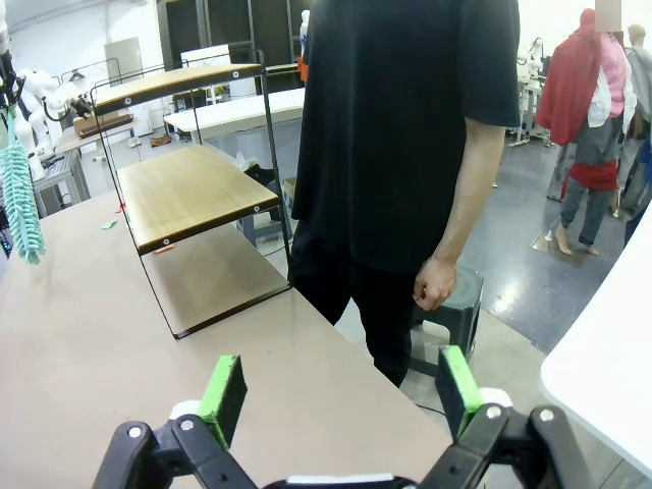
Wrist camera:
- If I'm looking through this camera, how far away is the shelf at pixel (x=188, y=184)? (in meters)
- 0.569 m
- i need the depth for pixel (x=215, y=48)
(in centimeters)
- 528.1 cm
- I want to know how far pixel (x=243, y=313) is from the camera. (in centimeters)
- 54.7 cm
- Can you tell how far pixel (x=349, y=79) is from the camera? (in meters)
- 0.545 m
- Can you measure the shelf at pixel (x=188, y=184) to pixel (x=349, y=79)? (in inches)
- 12.3 in
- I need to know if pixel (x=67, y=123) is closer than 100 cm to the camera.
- No
